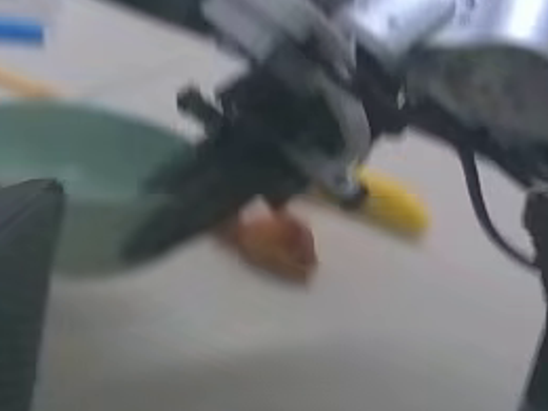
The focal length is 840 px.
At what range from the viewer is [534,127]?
1.229ft

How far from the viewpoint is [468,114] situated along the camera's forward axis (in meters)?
0.374

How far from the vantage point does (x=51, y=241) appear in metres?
0.098

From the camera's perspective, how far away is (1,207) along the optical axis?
0.289 ft

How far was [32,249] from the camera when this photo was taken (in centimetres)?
8.8

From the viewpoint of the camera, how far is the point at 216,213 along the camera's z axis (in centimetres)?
34.9

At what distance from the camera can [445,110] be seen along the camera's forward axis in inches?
14.73

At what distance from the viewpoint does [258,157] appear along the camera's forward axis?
33.9cm
